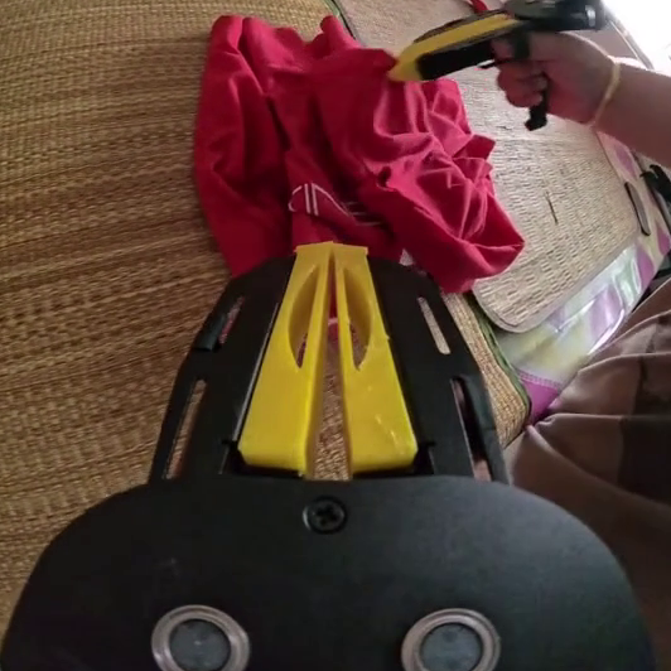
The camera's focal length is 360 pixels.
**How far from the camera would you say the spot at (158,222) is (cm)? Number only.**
26.9

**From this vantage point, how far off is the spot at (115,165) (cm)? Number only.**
25.3

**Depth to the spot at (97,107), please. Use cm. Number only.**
24.5

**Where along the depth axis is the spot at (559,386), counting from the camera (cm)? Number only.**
49.5

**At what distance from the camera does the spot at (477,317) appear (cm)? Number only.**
41.8

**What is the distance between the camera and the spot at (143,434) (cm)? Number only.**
24.9

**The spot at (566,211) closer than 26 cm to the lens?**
nope

